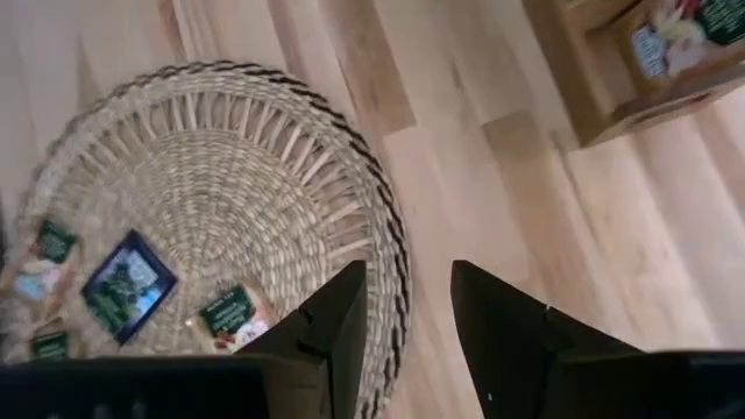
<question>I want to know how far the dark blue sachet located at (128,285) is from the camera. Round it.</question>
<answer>31 cm</answer>
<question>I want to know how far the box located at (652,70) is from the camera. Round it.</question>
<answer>24 cm</answer>
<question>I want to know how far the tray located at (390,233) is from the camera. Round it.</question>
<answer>28 cm</answer>
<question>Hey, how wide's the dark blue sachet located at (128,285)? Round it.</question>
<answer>8 cm</answer>
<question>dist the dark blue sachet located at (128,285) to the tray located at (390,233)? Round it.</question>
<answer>23 cm</answer>
